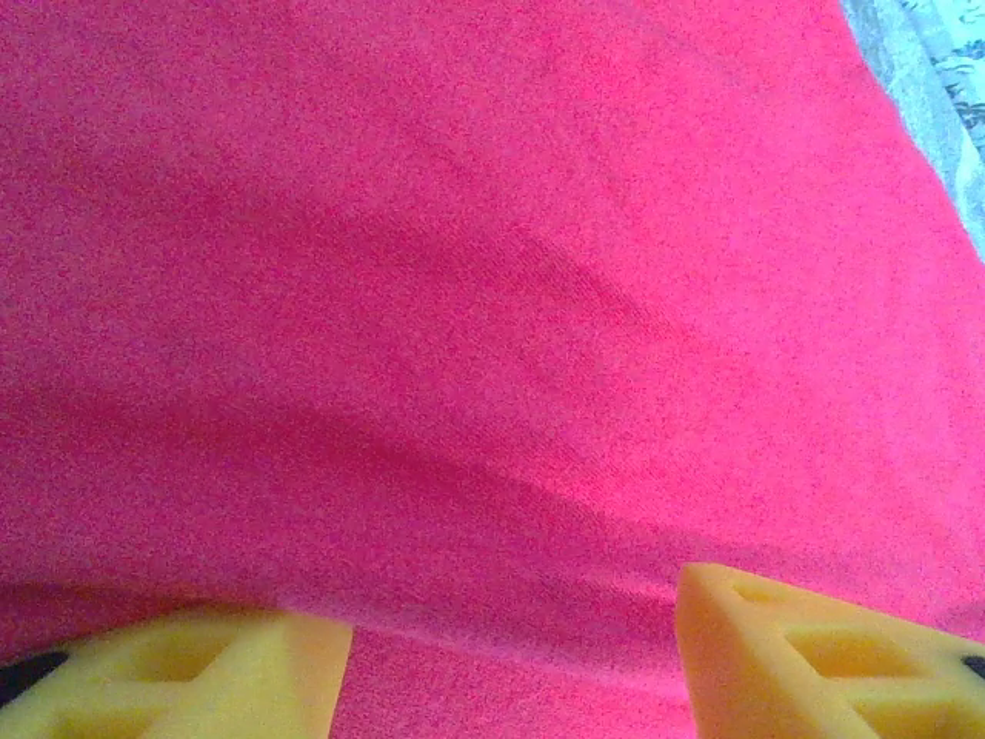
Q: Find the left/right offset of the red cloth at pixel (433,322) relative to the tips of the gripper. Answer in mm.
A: Left by 12 mm.
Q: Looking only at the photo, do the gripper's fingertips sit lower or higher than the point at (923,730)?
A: Higher.
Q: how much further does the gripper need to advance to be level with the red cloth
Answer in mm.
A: 21 mm.
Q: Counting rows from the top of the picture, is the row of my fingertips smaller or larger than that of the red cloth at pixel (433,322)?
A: Larger.
